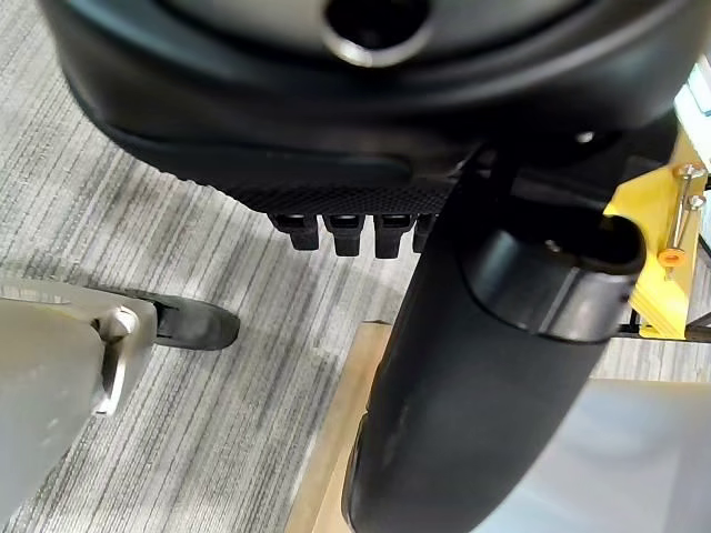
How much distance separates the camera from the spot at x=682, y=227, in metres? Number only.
0.748

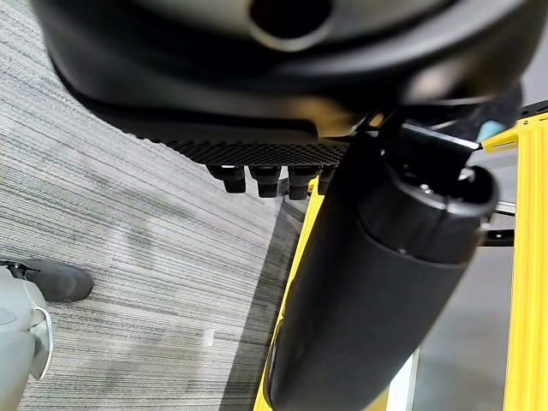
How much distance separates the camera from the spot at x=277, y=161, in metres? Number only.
0.091

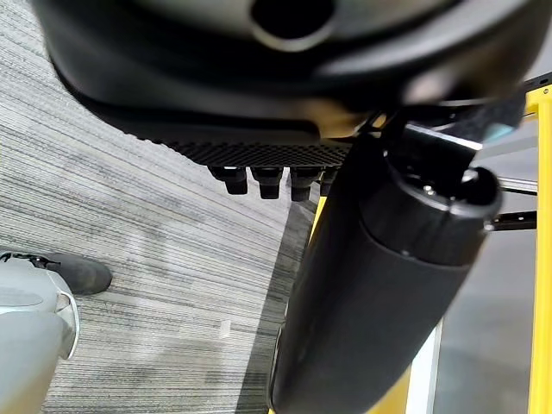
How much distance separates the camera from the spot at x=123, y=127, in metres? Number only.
0.060

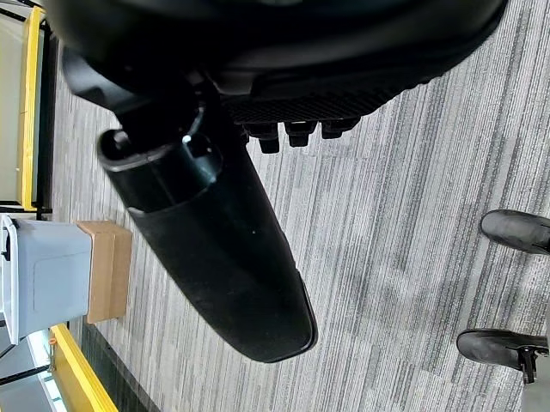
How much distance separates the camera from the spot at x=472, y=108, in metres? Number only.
0.536

